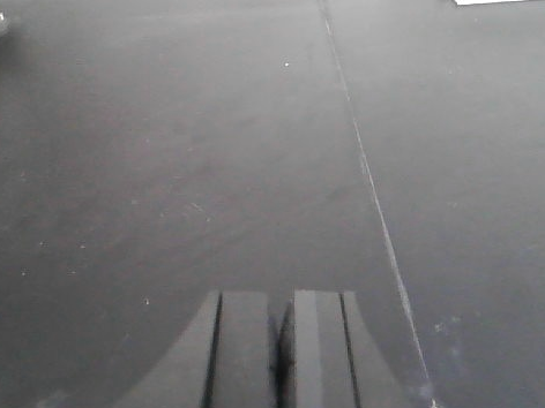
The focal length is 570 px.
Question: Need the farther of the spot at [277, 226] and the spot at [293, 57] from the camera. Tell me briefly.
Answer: The spot at [293, 57].

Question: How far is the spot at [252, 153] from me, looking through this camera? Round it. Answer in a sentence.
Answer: The spot at [252, 153] sits about 42cm away.

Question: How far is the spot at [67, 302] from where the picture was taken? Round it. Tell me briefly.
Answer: Close to 31cm.

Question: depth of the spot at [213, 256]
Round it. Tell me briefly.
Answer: 34cm.

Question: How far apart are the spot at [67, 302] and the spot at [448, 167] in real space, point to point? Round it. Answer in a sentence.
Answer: They're about 26cm apart.

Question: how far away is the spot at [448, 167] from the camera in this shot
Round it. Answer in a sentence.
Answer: That's 39cm.

